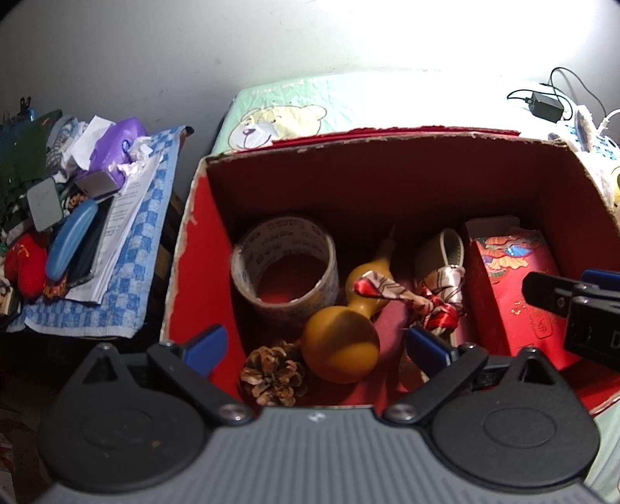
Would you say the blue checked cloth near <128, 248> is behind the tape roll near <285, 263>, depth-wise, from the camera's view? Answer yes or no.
Yes
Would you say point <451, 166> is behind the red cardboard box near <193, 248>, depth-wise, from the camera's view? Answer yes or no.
Yes
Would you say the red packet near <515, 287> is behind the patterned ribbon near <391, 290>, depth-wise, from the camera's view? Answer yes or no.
Yes
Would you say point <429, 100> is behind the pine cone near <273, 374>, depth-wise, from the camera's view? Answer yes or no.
Yes
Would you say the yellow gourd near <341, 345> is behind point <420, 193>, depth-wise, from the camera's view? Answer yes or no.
No
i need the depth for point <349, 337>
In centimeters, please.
Around 18.6cm
